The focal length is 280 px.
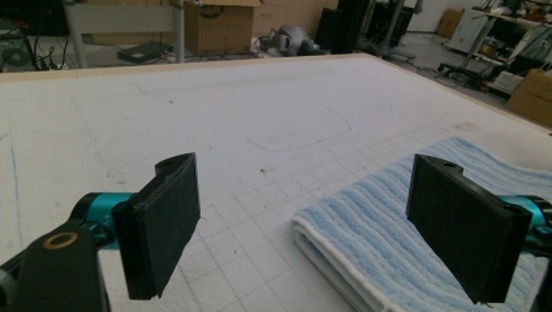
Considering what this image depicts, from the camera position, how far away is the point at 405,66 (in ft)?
10.119

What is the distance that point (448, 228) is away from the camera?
7.8 cm

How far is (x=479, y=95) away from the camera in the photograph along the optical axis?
2.791 meters

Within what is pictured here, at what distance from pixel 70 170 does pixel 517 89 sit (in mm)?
3389

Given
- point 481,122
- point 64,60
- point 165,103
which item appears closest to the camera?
point 165,103

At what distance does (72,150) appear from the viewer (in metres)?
0.238

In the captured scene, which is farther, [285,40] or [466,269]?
[285,40]

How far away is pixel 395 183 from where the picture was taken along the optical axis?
0.273m

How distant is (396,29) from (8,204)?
403.9cm

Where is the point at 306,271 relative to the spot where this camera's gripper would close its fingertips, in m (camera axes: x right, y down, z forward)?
(0.010, 0.067, 0.069)

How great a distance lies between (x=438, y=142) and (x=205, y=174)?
0.304m

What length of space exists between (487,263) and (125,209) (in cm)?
8.3

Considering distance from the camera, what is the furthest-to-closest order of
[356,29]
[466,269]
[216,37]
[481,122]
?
[216,37], [356,29], [481,122], [466,269]

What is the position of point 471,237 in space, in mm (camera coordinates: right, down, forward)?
(49, 20, 69)

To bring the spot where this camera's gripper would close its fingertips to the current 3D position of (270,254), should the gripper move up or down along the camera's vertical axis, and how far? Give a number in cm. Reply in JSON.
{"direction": "down", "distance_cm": 5.8}

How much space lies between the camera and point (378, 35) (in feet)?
11.137

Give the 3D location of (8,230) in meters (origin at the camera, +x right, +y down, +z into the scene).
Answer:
(-0.163, 0.045, 0.171)

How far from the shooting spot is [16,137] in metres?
0.240

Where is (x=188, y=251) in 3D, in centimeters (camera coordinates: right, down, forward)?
(-5.6, 6.1, 17.9)

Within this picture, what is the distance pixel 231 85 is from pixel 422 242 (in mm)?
307

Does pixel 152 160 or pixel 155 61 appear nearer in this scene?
pixel 152 160

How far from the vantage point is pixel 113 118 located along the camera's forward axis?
0.938 ft

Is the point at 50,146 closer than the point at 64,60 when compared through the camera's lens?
Yes

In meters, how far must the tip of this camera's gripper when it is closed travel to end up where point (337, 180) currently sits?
0.161

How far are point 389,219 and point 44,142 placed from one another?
0.984 feet

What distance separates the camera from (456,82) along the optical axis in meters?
3.025

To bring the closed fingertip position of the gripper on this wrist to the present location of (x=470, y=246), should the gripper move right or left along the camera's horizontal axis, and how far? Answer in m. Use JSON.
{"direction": "right", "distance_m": 0.039}
